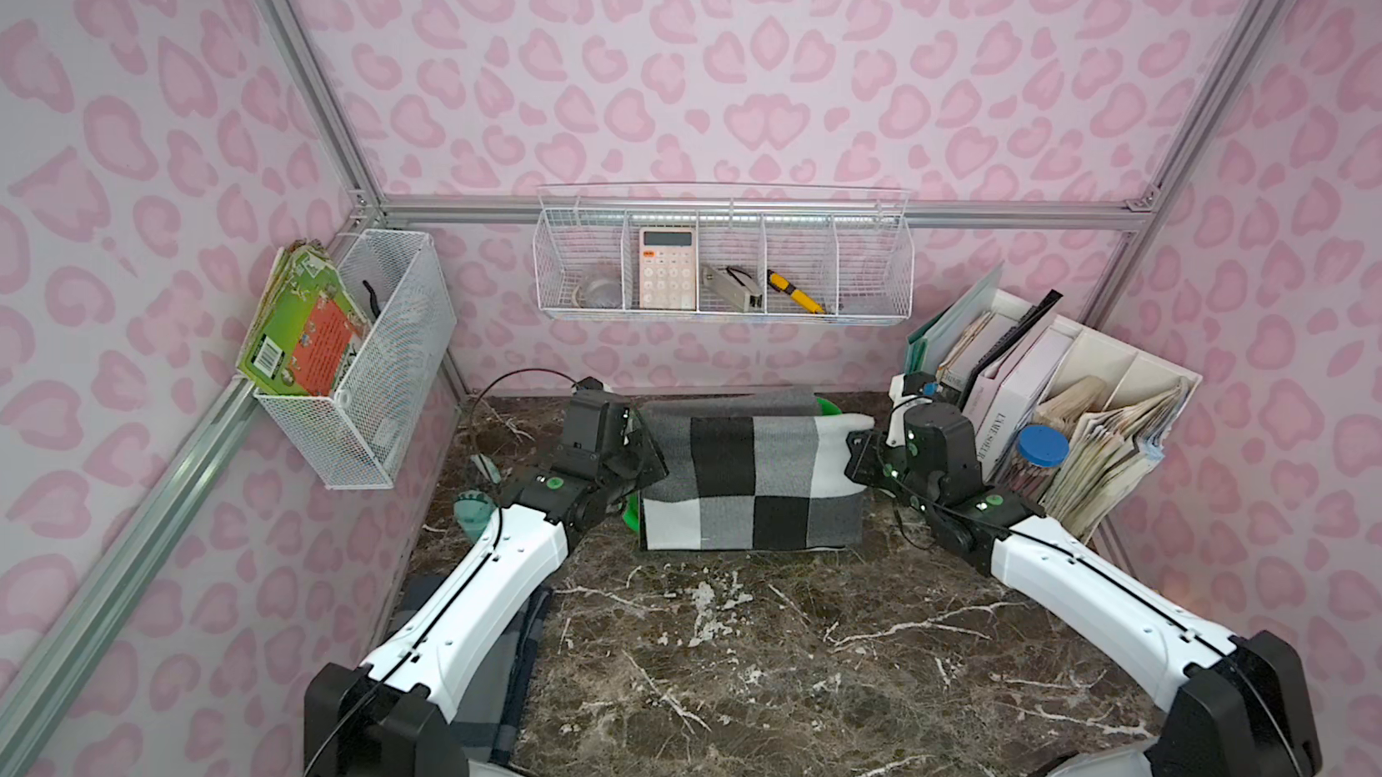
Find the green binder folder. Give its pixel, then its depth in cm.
(934, 338), 86.0 cm
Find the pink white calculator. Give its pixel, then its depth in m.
(660, 286), 0.970 m
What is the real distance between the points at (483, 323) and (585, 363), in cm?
19.9
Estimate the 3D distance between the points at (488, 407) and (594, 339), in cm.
25.3
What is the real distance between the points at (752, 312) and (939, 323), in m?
0.27
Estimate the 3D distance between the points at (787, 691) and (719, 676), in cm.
9.6
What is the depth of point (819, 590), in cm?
96.1
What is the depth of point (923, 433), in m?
0.62
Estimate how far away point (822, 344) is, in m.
1.20
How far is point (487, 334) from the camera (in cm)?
117.7
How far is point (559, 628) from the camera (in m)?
0.93
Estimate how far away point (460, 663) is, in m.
0.46
